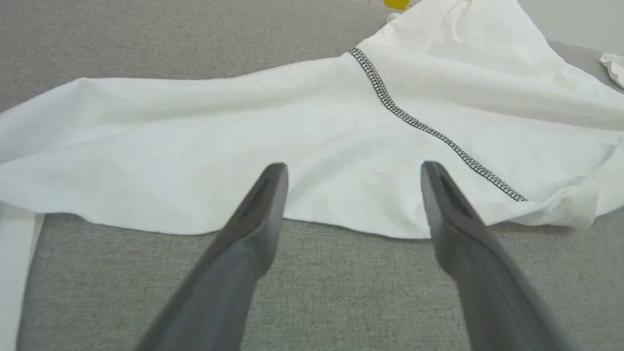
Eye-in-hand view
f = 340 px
Of the spot at x=257, y=23 and the shirt near x=342, y=115, the lower depth value goes to the shirt near x=342, y=115.
Of the spot at x=108, y=108 and the spot at x=316, y=304, the lower depth value goes to the spot at x=316, y=304.
In this image, the depth of the spot at x=313, y=322 is roughly seventeen centimetres.
The range from the camera to the spot at x=348, y=303 is seventeen centimetres.
The range from the camera to the spot at x=117, y=308 is sixteen centimetres.
The camera sees the spot at x=41, y=295 at a depth of sixteen centimetres.
